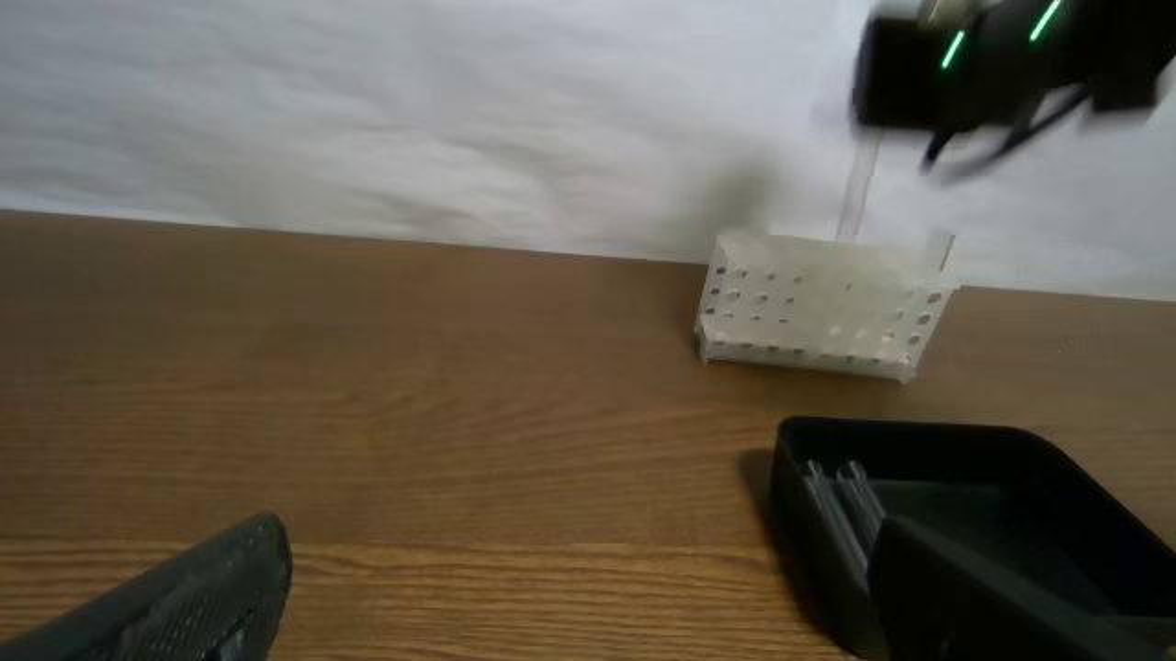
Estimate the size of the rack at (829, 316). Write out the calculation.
Real size ≈ 19.9 cm
Edge pixels: (699, 305), (945, 307)
Size in the image = √((945 − 699)² + (307 − 305)²) = 246 px
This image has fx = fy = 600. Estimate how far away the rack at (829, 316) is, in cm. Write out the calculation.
Depth = focal length × real size / size in the image = 600 × 19.9 / 246 = 48.5 cm
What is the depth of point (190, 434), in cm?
34.7
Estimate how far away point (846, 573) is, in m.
0.274
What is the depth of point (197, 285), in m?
0.495
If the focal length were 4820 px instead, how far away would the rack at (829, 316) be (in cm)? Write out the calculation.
Depth = focal length × real size / size in the image = 4820 × 19.9 / 246 = 389.9 cm
